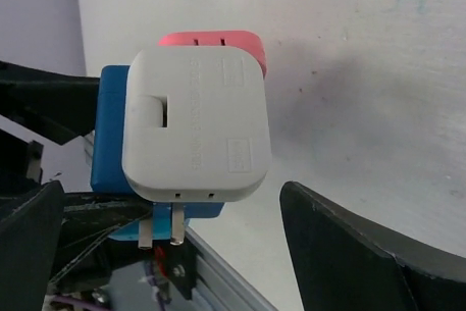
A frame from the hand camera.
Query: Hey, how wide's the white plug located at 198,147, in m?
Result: Approx. 0.055m.
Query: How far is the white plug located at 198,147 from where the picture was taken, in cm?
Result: Approx. 15.0cm.
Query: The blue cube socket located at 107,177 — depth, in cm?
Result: Approx. 16.4cm.
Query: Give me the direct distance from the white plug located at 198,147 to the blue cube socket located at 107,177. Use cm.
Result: Approx. 4.1cm.
